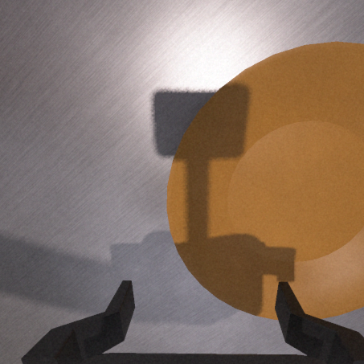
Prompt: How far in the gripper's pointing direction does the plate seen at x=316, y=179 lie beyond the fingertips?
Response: Approximately 54 millimetres.

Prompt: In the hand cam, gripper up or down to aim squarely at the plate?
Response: Up.

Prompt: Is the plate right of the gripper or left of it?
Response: Right.

